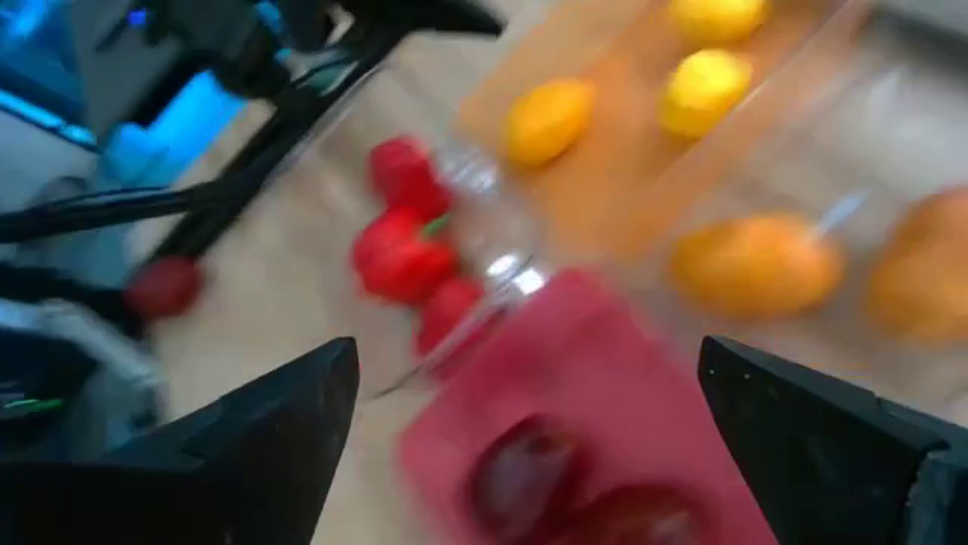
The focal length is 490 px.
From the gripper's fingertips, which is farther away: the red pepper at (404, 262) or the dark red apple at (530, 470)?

The red pepper

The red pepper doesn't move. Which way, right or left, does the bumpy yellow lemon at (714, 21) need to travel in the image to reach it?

Left

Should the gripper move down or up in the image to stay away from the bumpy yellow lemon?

Down

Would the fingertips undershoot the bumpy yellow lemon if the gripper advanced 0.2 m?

Yes

